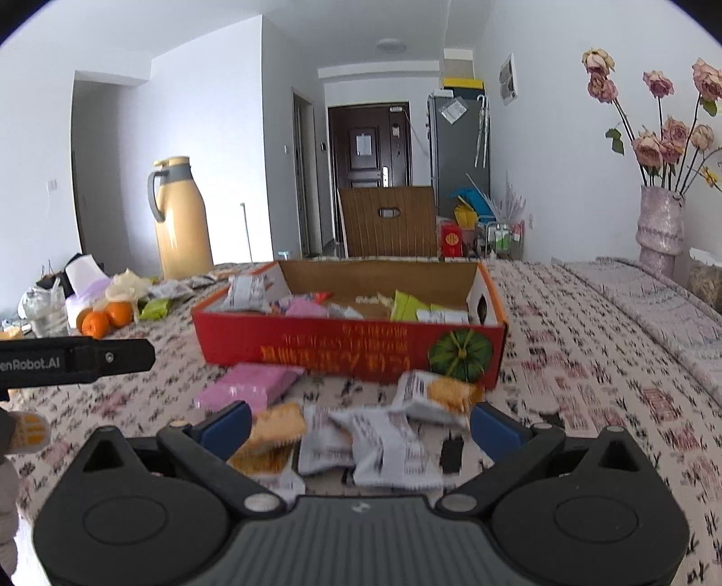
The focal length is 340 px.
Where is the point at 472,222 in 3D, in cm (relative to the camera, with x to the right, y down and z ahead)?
(91.5, -86.3, 259.1)

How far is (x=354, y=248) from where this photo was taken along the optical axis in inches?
51.08

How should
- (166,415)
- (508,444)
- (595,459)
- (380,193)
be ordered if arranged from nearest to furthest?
(595,459) < (508,444) < (166,415) < (380,193)

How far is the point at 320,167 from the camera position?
4.11 m

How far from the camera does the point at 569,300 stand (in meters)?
0.50

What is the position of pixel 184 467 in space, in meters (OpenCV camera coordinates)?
(-0.041, 0.033, 0.065)

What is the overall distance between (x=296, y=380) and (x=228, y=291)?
0.16 metres

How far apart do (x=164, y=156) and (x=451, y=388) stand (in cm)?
351.6

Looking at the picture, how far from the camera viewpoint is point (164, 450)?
0.237ft

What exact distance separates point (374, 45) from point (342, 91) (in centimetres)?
109.6

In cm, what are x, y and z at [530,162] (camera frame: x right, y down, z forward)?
(102.2, -99.4, 168.2)

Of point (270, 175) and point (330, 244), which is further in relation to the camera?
point (330, 244)

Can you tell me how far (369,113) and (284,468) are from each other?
5.02 m

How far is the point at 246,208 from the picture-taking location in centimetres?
274.3

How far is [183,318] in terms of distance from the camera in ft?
1.67

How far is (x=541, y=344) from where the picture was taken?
375 millimetres

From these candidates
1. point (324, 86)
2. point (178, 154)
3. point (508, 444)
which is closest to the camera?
point (508, 444)

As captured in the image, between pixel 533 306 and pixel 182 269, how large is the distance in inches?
29.59

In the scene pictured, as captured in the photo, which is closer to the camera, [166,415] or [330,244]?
[166,415]

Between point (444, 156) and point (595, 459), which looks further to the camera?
point (444, 156)

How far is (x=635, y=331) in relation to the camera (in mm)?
382

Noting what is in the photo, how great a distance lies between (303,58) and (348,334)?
14.283 feet

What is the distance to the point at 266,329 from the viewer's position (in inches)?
12.71
